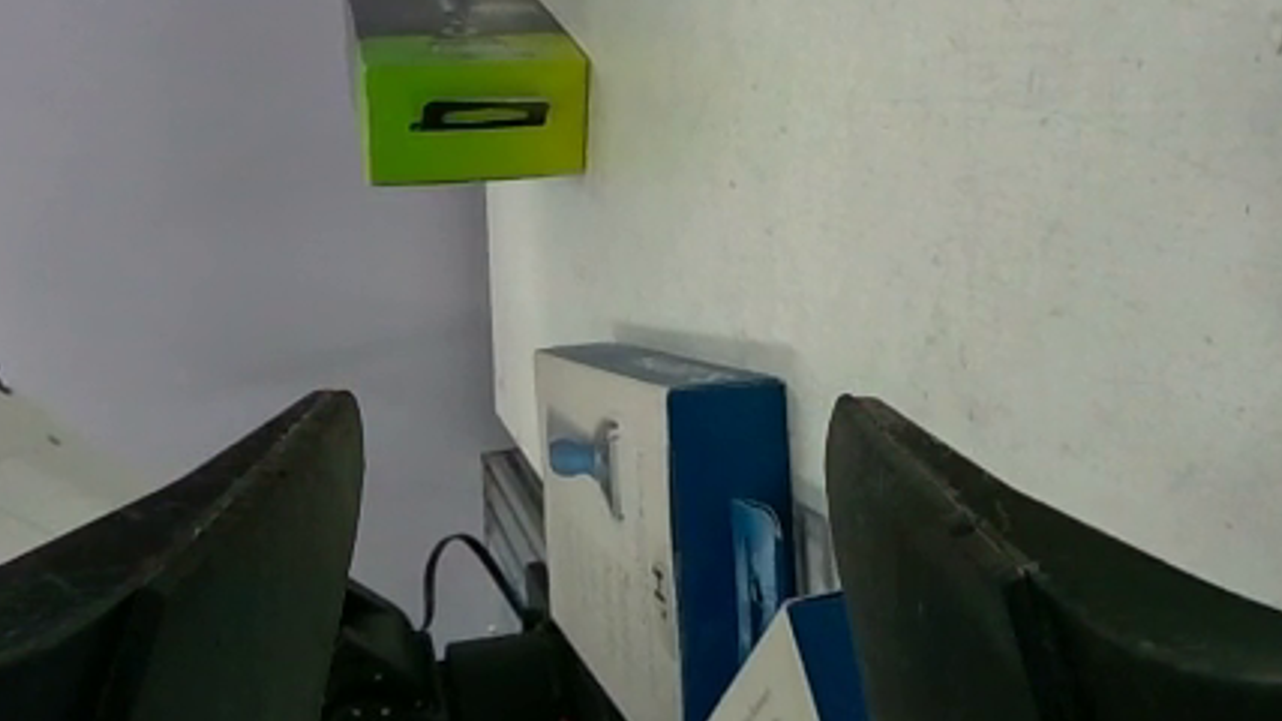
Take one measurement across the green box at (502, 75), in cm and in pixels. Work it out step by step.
True size ≈ 9.9 cm
Endpoints: (357, 83), (588, 71)
Size in the image = √((588 - 357)² + (83 - 71)²) = 231 px
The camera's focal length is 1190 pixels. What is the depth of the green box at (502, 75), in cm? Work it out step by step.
Distance = focal length · true size / size in the image = 1190 · 9.9 / 231 = 51.0 cm
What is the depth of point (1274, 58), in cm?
15.3
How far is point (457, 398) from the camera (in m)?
0.89
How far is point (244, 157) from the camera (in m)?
0.83
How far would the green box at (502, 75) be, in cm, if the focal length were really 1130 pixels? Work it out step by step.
Distance = focal length · true size / size in the image = 1130 · 9.9 / 231 = 48.4 cm
